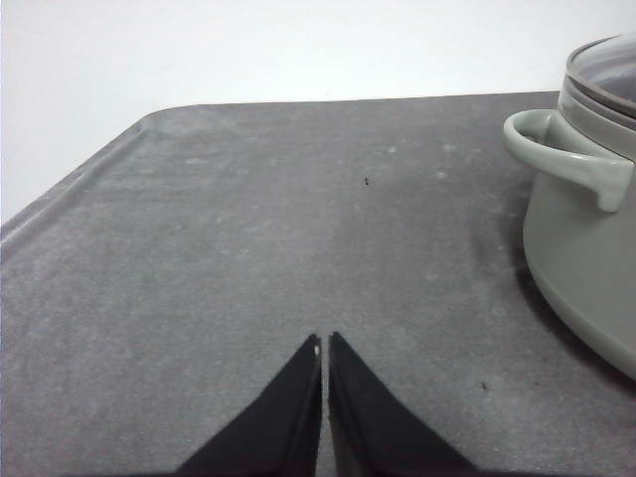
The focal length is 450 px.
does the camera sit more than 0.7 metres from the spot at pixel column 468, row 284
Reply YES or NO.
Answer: NO
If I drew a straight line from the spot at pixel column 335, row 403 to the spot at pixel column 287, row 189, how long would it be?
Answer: approx. 0.38 metres
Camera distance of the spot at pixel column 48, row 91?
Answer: approx. 0.73 metres
